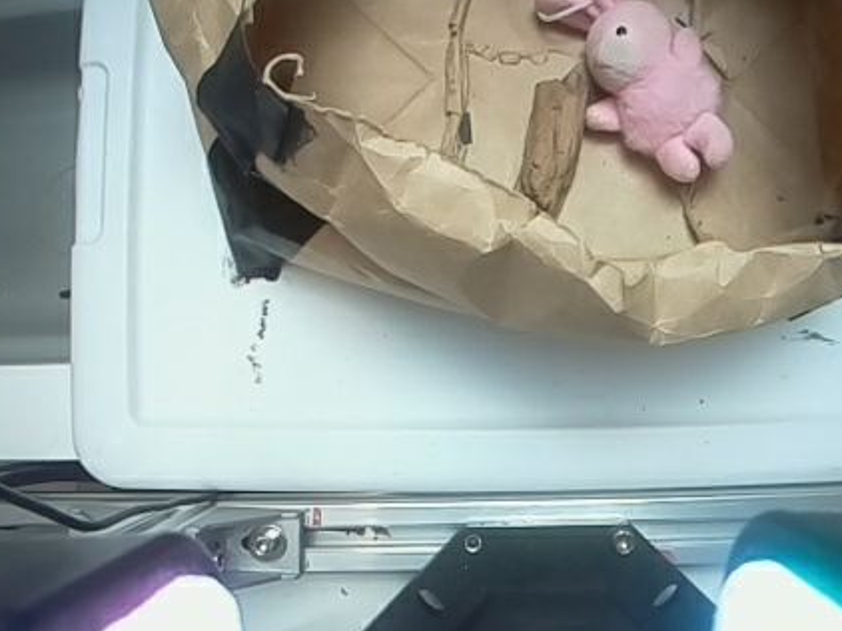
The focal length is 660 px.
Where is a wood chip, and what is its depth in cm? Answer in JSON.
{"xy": [549, 144], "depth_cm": 27.1}
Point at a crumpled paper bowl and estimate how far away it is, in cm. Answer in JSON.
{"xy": [689, 290], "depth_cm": 18.1}
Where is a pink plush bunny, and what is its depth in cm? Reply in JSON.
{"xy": [653, 78], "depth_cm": 25.3}
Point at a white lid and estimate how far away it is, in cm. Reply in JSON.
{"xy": [529, 392], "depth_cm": 27.6}
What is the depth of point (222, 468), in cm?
27.9
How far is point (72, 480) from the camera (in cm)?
29.2
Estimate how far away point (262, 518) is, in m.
0.282
